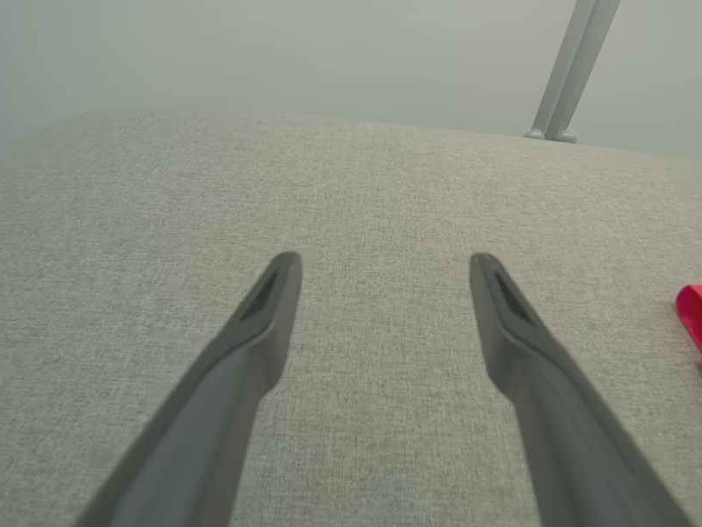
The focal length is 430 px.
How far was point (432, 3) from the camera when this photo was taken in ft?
1.770

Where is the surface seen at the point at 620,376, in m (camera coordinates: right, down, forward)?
(0.123, 0.051, 0.187)

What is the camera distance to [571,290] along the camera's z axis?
0.737 ft

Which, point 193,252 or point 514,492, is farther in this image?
point 193,252

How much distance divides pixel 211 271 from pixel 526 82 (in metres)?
0.587

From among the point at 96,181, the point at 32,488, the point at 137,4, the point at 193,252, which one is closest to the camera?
the point at 32,488

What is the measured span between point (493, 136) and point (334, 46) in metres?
0.326

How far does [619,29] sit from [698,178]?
352mm

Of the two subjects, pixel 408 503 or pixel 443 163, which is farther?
pixel 443 163

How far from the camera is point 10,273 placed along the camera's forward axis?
0.215 metres

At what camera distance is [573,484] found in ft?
0.198

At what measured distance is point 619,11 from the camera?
0.538 meters

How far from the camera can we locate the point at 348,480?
15.3 cm

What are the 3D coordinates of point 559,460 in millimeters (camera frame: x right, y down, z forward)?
(32, 30, 64)

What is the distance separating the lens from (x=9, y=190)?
0.269m

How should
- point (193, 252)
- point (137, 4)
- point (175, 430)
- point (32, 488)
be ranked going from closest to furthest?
point (175, 430), point (32, 488), point (193, 252), point (137, 4)

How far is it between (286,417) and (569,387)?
0.396ft

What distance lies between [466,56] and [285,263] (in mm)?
595

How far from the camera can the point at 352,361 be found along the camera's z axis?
0.610 ft

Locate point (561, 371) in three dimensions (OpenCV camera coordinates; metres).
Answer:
(0.037, 0.019, 0.073)

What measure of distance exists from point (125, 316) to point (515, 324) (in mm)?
176

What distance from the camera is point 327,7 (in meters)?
0.549
